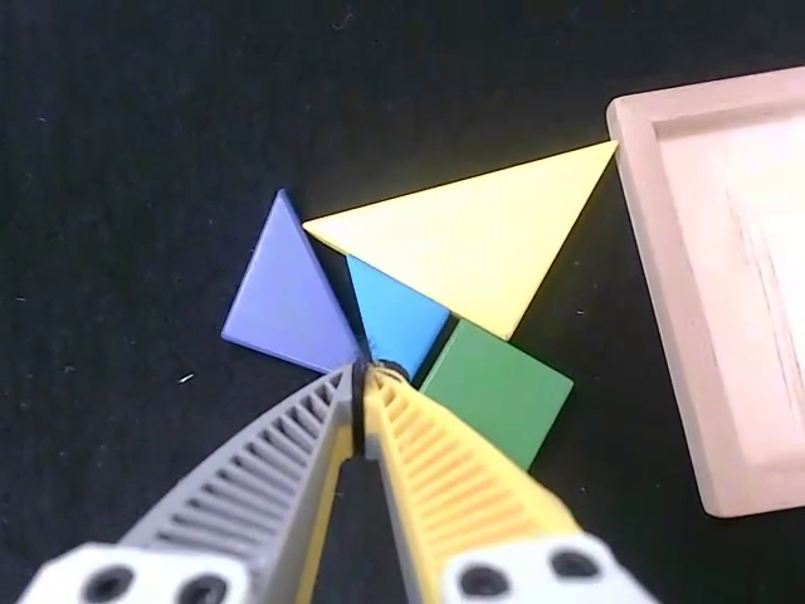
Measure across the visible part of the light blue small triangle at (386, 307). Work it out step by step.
Real size ≈ 1.9 cm
Edges: (368, 342), (400, 284)
Size in pixels = √((400 - 368)² + (342 - 284)²) = 66 px
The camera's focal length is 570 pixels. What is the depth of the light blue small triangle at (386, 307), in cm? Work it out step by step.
Depth = focal length · real size / size in pixels = 570 · 1.9 / 66 = 16.4 cm
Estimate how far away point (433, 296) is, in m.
0.161
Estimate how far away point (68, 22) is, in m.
0.204
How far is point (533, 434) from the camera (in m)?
0.152
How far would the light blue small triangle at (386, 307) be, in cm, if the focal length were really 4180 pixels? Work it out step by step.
Depth = focal length · real size / size in pixels = 4180 · 1.9 / 66 = 120.3 cm
